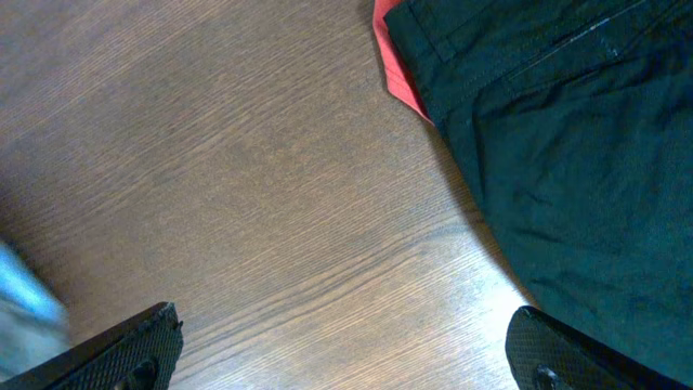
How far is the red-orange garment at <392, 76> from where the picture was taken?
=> 29.5 cm
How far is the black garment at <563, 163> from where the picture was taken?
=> 26.4 cm
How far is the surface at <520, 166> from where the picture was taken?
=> 27.0 cm
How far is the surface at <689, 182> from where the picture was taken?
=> 24.7 cm
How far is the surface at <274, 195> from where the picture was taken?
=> 31.7 cm
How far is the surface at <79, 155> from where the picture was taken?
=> 32.5 cm
